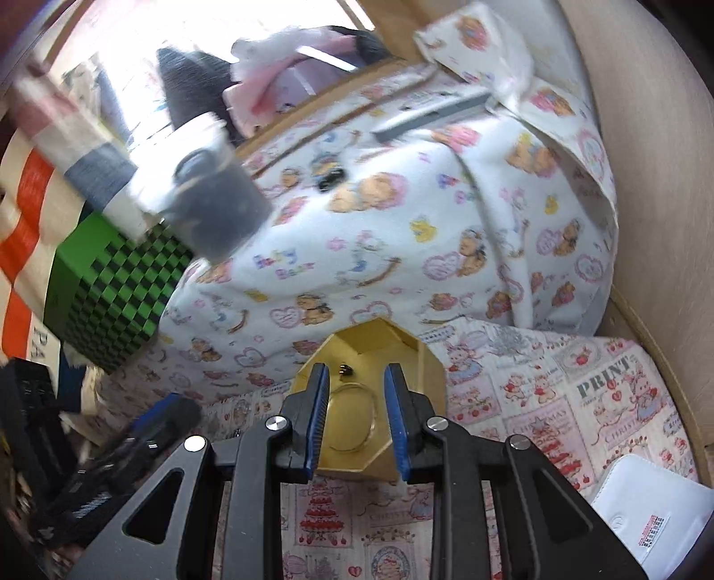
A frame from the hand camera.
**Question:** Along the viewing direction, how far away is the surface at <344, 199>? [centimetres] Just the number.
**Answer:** 15.9

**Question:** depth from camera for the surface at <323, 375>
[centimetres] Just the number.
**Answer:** 11.1

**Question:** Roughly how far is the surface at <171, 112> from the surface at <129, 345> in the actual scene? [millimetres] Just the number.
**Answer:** 491

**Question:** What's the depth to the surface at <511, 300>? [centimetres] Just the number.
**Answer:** 20.1

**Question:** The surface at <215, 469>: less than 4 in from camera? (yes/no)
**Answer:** Yes.

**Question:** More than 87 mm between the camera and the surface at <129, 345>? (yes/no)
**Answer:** Yes.

